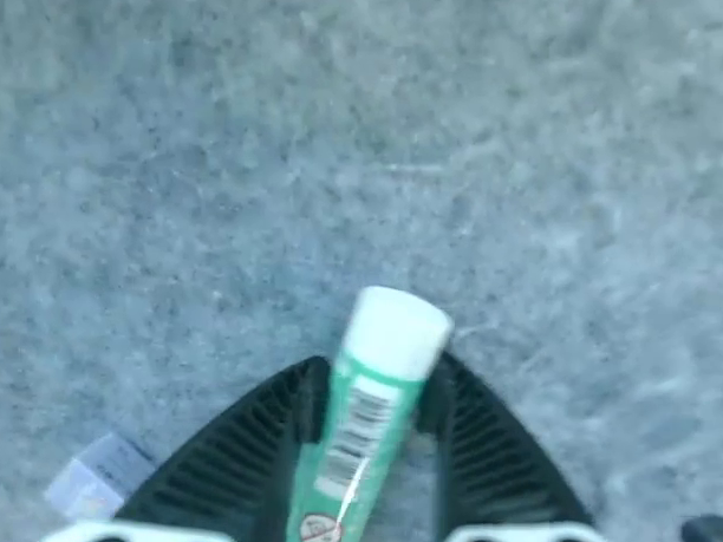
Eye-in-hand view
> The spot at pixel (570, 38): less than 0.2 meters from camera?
Yes.
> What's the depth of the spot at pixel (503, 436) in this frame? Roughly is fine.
0.10 meters.
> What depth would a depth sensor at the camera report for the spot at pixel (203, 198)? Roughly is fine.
0.13 meters.
